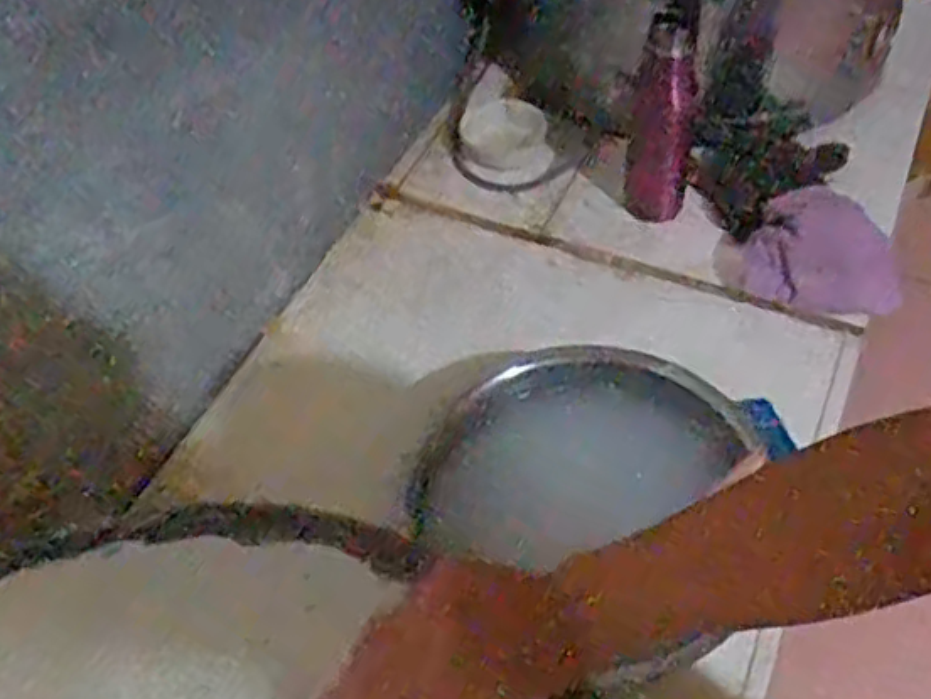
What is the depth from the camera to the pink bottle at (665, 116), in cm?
107.6
